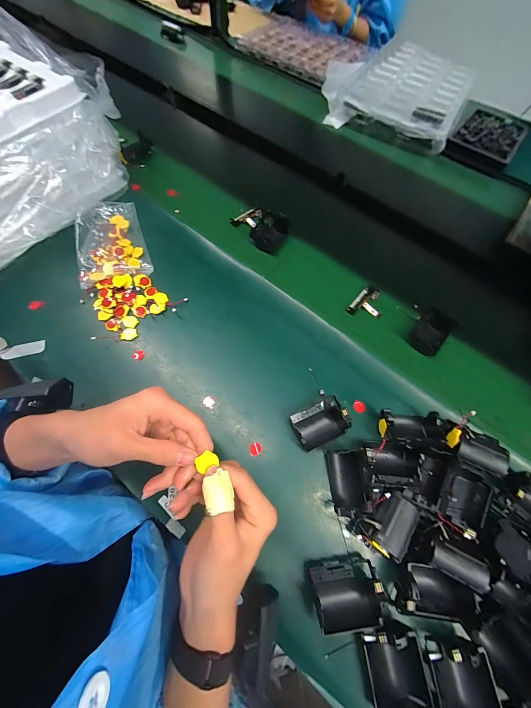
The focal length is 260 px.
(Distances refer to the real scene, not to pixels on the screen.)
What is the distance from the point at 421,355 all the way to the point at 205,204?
49.8 centimetres

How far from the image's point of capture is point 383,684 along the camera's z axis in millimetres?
268

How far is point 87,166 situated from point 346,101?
25.17 inches

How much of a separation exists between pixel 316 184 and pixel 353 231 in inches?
5.55

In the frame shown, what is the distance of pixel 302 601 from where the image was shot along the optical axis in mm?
298

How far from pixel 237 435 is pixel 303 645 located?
0.762ft

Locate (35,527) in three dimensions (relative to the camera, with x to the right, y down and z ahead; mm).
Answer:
(-198, 149, 225)

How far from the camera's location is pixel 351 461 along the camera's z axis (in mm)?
344

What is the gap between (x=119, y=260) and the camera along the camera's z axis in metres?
0.444

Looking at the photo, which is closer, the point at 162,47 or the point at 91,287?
the point at 91,287

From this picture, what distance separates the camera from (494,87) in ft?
4.377

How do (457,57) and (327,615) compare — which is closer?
(327,615)

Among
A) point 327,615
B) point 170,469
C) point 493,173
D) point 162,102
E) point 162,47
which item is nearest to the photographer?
point 170,469

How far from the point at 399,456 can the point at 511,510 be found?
0.152 m

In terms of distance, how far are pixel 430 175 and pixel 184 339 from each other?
77.2cm

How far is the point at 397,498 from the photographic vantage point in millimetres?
307

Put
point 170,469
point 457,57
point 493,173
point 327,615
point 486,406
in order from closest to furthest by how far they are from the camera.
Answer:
point 170,469
point 327,615
point 486,406
point 493,173
point 457,57

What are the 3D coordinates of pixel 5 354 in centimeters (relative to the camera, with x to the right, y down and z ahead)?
(-39.0, 0.0, 39.1)

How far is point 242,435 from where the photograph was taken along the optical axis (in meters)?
0.364

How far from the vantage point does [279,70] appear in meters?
0.773

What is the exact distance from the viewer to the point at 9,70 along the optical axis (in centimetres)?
40.9

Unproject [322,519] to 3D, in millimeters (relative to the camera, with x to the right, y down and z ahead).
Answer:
(72, 208, 328)

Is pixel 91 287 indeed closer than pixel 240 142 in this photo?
Yes
